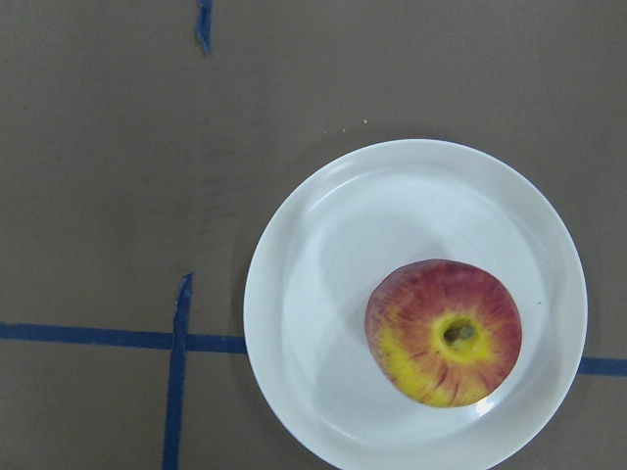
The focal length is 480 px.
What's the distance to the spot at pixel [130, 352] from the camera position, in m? Its depth is about 0.276 meters.
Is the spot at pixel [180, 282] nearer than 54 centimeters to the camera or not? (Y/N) Y.
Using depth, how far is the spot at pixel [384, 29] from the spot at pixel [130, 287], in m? They're about 0.210 meters apart.
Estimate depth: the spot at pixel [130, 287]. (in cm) About 27.6 centimeters from the camera.
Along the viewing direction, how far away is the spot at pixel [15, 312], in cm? It's roughly 27.8 centimeters from the lens.
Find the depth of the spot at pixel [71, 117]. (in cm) That's 27.9 centimeters.
